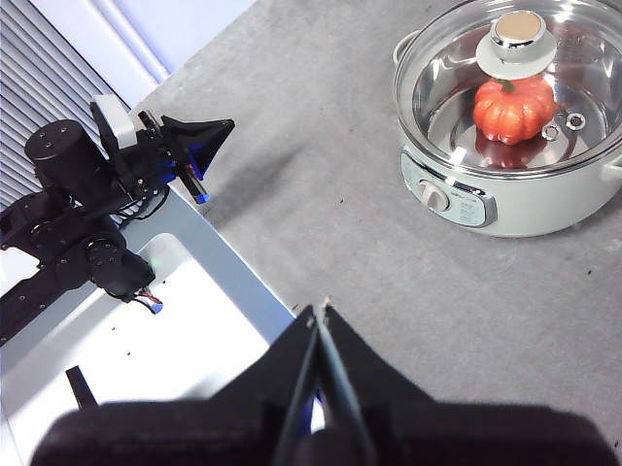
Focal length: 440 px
Comparing the spot at pixel x=282, y=361 and the spot at pixel x=90, y=238, the smaller distance from the camera belongs to the spot at pixel x=282, y=361.
The depth at the spot at pixel x=85, y=447 is 5cm.
The pumpkin at pixel x=514, y=108 has a depth from the camera of 46cm.
The real-world distance between the spot at pixel x=160, y=177 and the pumpkin at pixel x=514, y=108 is approximately 39cm.
